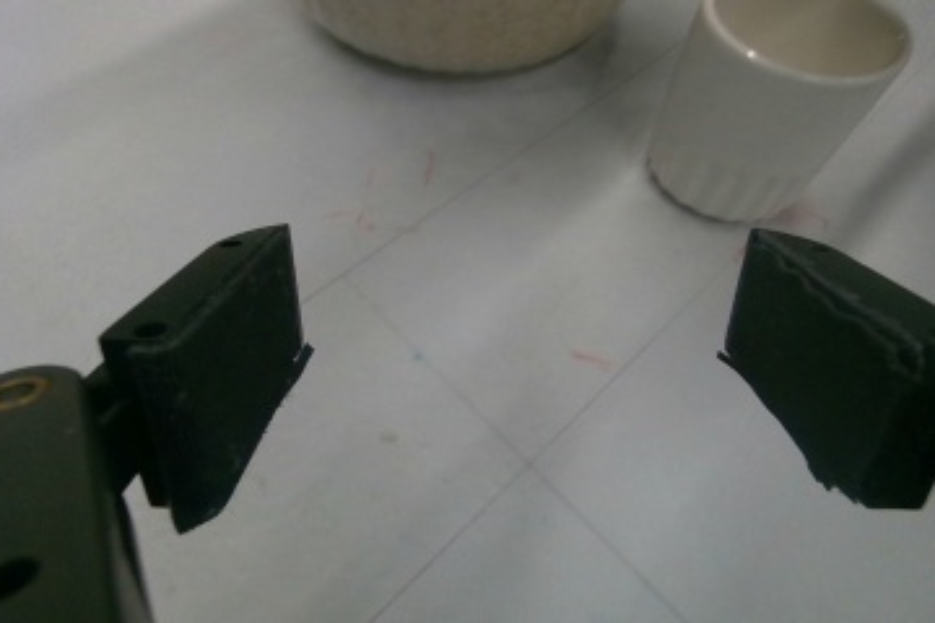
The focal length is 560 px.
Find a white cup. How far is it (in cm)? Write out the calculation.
Location: (785, 112)
Endpoints: (678, 68), (849, 129)
Size in the image = sqrt((849 - 678)^2 + (129 - 68)^2) = 182 px
Actual size: about 5.6 cm
Depth = focal length * actual size / size in the image = 560 * 5.6 / 182 = 17.2 cm
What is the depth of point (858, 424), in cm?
7.4
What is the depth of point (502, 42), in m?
0.226
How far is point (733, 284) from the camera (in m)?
0.205
